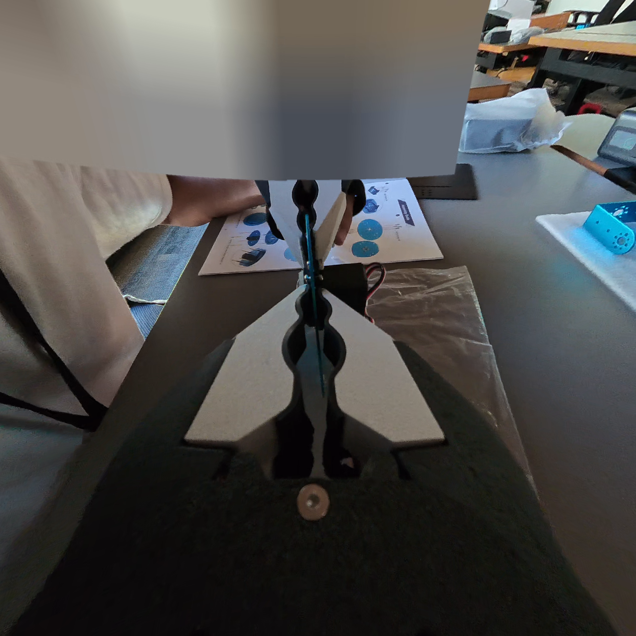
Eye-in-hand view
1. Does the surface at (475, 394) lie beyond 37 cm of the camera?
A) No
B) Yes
A
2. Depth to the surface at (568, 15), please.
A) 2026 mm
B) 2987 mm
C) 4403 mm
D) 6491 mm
A
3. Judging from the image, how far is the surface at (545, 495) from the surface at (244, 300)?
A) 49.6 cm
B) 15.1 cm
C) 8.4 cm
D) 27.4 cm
D
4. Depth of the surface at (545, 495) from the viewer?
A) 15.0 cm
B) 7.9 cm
A
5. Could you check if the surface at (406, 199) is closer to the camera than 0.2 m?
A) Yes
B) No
B
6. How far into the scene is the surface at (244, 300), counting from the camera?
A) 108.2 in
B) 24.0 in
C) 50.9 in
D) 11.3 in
D
